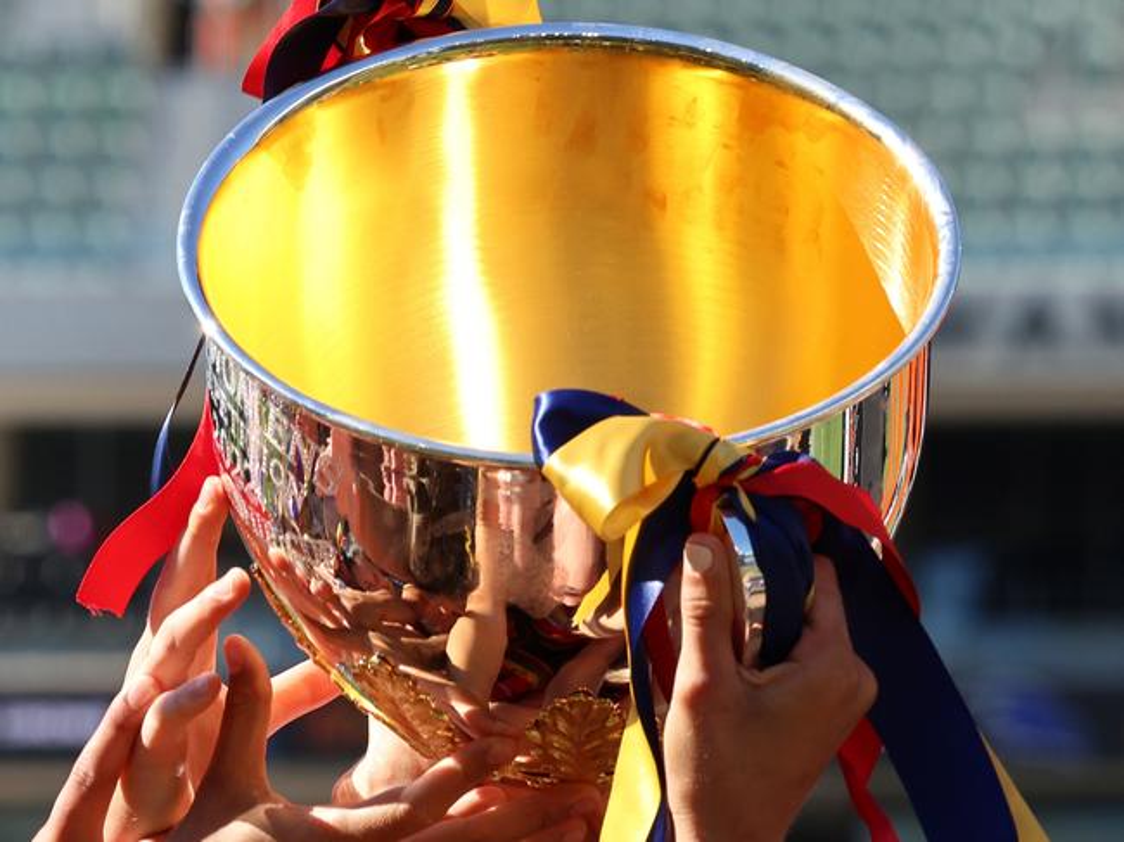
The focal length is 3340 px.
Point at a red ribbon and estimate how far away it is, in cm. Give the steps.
Location: (149, 529)
Opposite edges: (92, 611), (210, 403)
Span in the image = sqrt((210 - 92)^2 + (611 - 403)^2) = 239 px
True span ≈ 9.0 cm
Depth = focal length * true span / span in the image = 3340 * 9.0 / 239 = 125.8 cm
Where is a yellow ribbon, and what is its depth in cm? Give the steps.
Location: (630, 479)
Opposite edges: (574, 623), (687, 424)
Span in the image = sqrt((687 - 574)^2 + (623 - 424)^2) = 229 px
True span ≈ 7.2 cm
Depth = focal length * true span / span in the image = 3340 * 7.2 / 229 = 105.0 cm
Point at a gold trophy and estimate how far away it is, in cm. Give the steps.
Location: (512, 301)
Opposite edges: (242, 536), (872, 114)
Span in the image = sqrt((872 - 242)^2 + (536 - 114)^2) = 758 px
True span ≈ 28.5 cm
Depth = focal length * true span / span in the image = 3340 * 28.5 / 758 = 125.6 cm
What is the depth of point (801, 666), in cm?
105.8
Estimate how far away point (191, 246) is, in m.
1.157
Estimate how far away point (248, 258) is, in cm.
123.2
